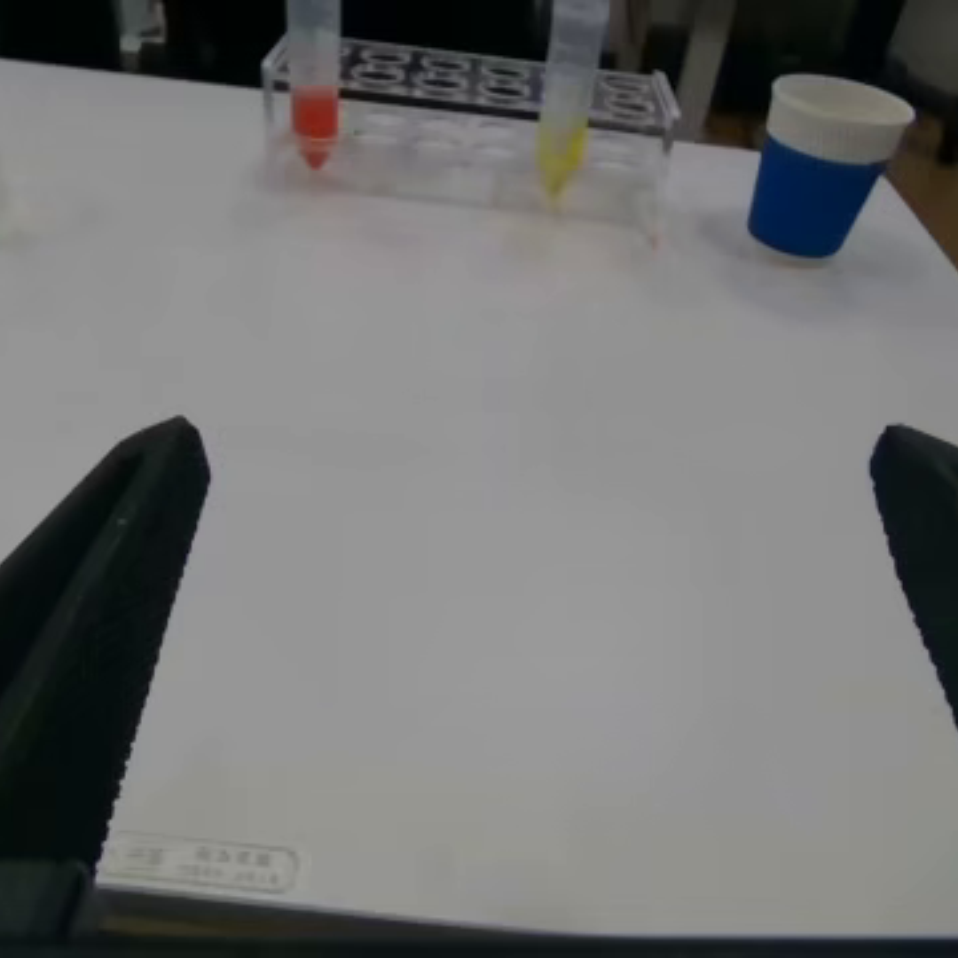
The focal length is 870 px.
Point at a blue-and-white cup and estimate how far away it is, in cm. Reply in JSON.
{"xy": [839, 121], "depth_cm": 45.4}
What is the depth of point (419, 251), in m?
0.488
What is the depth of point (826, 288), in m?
0.504
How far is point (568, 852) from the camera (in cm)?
24.0
